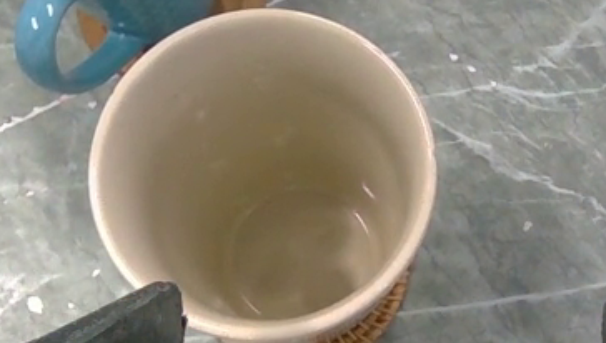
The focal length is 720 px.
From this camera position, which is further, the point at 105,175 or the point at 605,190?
the point at 605,190

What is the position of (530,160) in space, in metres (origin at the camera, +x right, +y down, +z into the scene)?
(0.111, -0.006, 0.343)

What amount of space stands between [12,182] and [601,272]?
0.28 m

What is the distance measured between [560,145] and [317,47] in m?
0.18

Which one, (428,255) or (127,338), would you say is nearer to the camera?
(127,338)

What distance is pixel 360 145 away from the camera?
10.20 inches

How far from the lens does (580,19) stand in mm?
364

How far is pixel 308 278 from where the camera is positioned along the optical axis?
31.9 cm

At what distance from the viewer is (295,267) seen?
32.2cm

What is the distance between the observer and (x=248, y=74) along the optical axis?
9.03 inches

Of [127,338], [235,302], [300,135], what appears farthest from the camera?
[235,302]

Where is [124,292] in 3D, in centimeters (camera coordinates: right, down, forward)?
(-7.9, 5.4, 33.7)

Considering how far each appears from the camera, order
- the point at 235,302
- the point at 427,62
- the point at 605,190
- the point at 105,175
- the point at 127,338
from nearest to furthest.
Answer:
the point at 127,338, the point at 105,175, the point at 235,302, the point at 605,190, the point at 427,62

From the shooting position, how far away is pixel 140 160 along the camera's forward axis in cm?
21.7

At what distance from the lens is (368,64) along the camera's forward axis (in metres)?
0.21

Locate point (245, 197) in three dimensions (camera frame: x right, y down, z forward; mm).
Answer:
(-23, 11, 306)

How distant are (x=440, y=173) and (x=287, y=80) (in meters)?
0.14

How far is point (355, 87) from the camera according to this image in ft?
0.74

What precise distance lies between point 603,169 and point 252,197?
0.560 ft

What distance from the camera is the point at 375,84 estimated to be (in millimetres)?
214

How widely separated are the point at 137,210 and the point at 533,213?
19.9 cm

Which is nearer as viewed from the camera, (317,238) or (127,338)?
(127,338)

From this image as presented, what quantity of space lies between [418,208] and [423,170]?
0.01m
